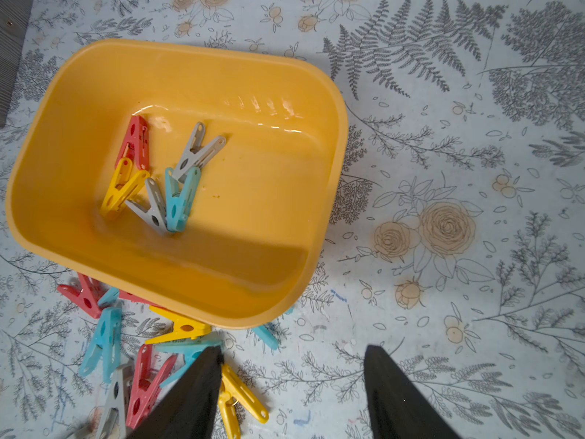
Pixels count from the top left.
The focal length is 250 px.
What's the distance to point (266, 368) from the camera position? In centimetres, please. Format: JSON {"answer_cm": 19}
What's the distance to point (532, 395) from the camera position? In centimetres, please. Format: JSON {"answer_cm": 16}
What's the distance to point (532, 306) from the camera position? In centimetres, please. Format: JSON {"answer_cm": 17}
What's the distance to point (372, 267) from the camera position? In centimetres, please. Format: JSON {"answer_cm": 19}
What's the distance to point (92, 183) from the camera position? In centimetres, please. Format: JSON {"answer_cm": 24}
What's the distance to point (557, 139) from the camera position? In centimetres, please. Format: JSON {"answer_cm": 19}
